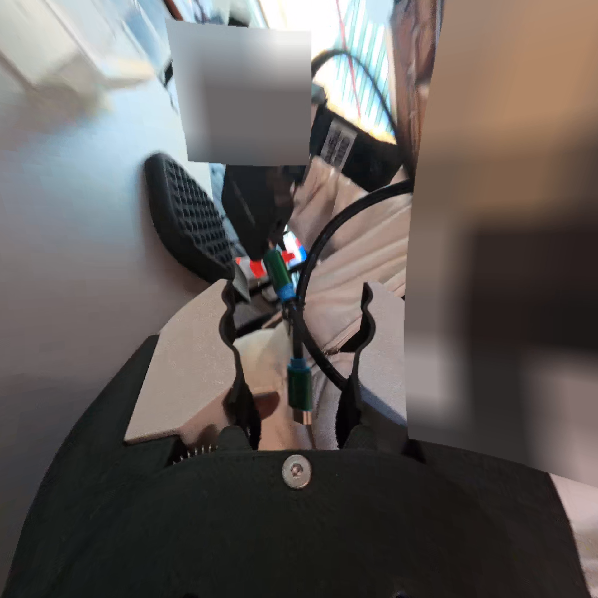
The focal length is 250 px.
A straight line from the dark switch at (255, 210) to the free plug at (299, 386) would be 11.3 centimeters long.
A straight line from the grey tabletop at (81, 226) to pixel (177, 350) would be 15.5 centimeters long.
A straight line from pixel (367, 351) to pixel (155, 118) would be 51.2 centimeters long.
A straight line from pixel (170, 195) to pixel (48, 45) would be 12.1 centimeters long.
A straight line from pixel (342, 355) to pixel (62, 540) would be 23.7 centimeters long.
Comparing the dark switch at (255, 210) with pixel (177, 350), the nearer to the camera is pixel (177, 350).
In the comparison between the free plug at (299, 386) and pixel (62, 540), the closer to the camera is pixel (62, 540).
